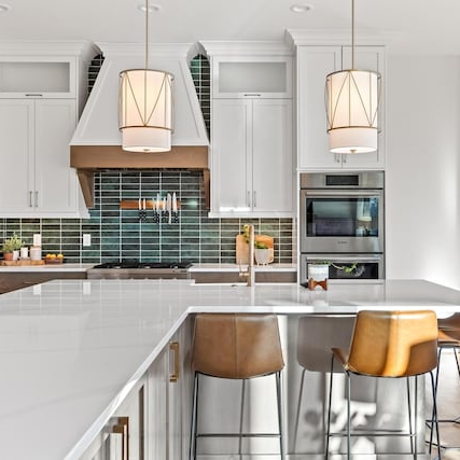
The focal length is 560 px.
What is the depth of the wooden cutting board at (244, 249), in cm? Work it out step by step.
Endpoints: (235, 249), (273, 249)
True size ≈ 36.3 cm
Size in pixels = 273 − 235 = 38 px
Distance = focal length × true size / size in pixels = 560 × 36.3 / 38 = 534.9 cm
